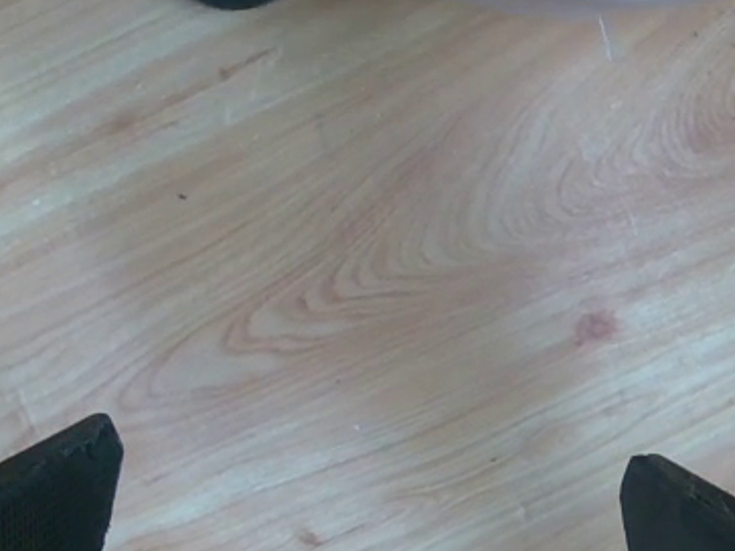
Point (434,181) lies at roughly 30.9 centimetres from the camera.
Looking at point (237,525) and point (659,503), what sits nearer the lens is point (659,503).
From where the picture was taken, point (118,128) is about 29.6 centimetres away.
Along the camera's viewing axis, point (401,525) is 32.3 centimetres out.
